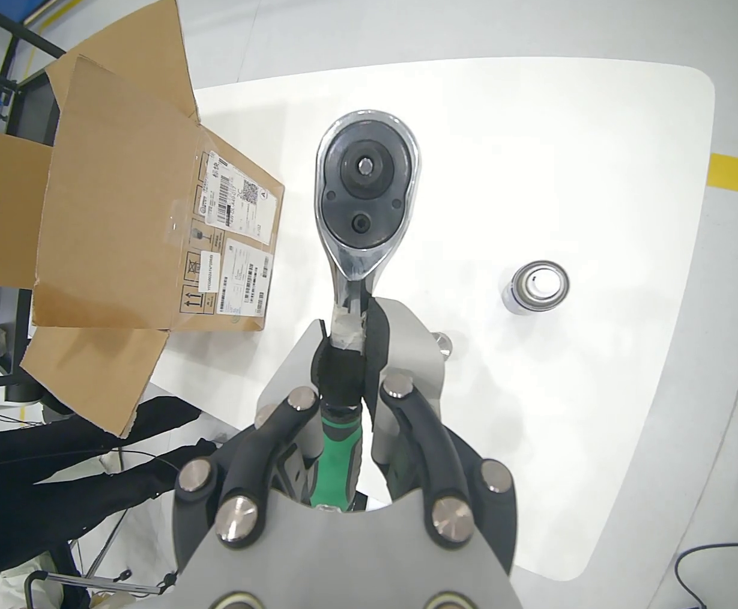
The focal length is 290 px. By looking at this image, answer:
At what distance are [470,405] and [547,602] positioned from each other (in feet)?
3.319

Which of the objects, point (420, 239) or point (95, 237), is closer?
point (95, 237)

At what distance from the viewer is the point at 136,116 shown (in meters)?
0.254

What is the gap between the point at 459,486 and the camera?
6.2 cm

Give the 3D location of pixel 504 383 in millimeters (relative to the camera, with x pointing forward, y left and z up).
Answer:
(340, -158, -96)

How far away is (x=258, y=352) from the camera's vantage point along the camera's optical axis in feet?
1.553

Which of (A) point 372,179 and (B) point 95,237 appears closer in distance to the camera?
(A) point 372,179

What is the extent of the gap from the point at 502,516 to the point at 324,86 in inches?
21.66

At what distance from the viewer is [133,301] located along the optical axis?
28.2 cm

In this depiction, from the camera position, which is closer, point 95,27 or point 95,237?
point 95,237

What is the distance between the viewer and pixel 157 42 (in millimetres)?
283

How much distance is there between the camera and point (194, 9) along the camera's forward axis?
5.218 ft

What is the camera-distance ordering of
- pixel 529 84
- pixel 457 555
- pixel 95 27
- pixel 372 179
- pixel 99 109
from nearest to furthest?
pixel 457 555
pixel 372 179
pixel 99 109
pixel 529 84
pixel 95 27

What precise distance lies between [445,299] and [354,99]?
32.6 centimetres

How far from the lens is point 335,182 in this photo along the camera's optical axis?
0.294ft

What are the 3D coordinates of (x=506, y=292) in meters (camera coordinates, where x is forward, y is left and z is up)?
(0.331, -0.155, 0.009)

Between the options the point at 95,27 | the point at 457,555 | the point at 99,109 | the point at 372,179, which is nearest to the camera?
the point at 457,555

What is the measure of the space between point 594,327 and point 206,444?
135.7 centimetres

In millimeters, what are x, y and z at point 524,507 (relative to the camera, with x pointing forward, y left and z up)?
(324, -178, -234)

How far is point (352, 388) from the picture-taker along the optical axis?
0.115 meters

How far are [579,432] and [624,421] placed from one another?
45 millimetres

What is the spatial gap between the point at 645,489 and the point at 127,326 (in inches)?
49.33

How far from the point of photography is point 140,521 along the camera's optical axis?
144.2cm
